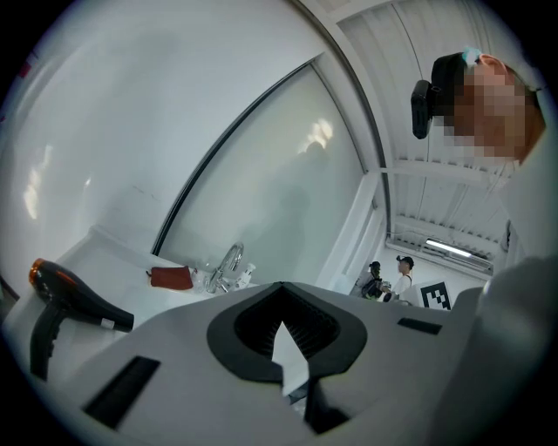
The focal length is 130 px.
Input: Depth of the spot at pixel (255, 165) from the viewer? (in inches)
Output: Looking through the camera, the spot at pixel (255, 165) is about 30.8in away.
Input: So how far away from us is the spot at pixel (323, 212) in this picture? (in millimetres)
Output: From where the picture was taken, the spot at pixel (323, 212) is about 1348mm away.
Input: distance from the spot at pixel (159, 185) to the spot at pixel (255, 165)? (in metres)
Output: A straight line from the spot at pixel (159, 185) to the spot at pixel (255, 165) would be 0.546m long.
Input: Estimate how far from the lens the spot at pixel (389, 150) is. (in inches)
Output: The spot at pixel (389, 150) appears at a camera distance of 57.7in.
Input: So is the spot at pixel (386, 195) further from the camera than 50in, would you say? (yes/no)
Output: yes
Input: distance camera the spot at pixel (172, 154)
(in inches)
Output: The spot at pixel (172, 154) sits 14.9in from the camera.
